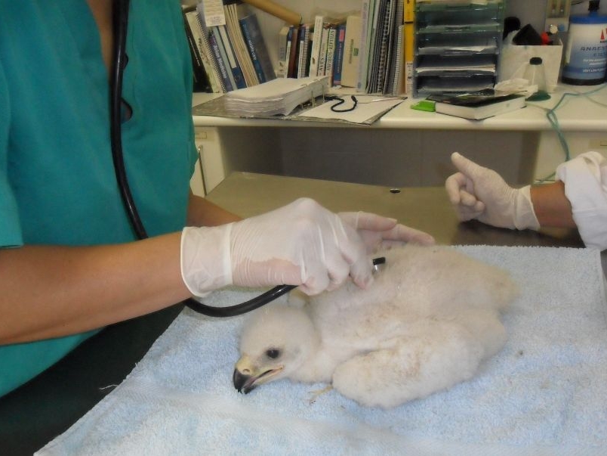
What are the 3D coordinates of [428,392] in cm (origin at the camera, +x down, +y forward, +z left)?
(24, 74, -18)

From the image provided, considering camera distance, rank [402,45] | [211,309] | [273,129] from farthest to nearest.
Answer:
[273,129]
[402,45]
[211,309]

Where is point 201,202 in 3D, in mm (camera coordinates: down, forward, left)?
(-59, 1192, 233)

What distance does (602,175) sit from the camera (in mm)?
1122

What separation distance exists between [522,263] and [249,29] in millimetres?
1724

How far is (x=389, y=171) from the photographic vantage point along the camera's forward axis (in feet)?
8.75

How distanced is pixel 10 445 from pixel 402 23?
6.41 feet

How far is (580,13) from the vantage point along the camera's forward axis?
210cm

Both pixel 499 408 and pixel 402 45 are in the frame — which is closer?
pixel 499 408

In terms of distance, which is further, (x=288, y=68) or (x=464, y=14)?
(x=288, y=68)

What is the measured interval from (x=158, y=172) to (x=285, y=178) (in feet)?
2.46

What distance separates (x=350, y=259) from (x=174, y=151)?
1.48ft

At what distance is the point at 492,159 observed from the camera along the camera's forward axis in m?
2.48

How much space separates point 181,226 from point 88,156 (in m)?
0.31

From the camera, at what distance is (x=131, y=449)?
707 mm

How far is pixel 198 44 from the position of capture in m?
2.29

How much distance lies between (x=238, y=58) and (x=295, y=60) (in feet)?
0.85

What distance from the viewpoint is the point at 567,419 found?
2.30ft

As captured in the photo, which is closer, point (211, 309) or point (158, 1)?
point (211, 309)

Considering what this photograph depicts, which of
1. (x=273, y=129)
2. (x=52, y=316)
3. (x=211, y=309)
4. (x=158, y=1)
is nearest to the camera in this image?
(x=52, y=316)

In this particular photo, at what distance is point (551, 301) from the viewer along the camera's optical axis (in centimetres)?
94

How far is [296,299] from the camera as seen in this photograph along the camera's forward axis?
3.18ft

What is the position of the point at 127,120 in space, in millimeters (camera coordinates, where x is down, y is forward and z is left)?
(-191, 925, 312)
